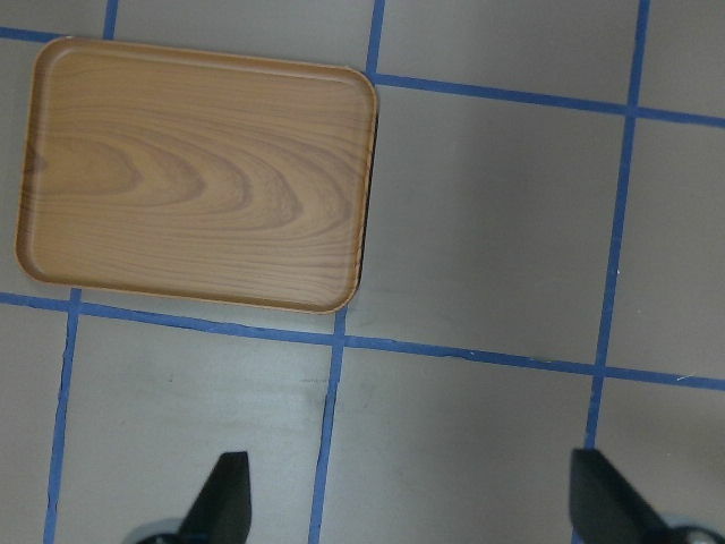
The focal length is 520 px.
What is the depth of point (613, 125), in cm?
48.2
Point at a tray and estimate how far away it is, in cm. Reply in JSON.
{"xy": [195, 175], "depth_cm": 47.7}
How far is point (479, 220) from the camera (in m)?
0.48
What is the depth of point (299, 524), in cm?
48.4
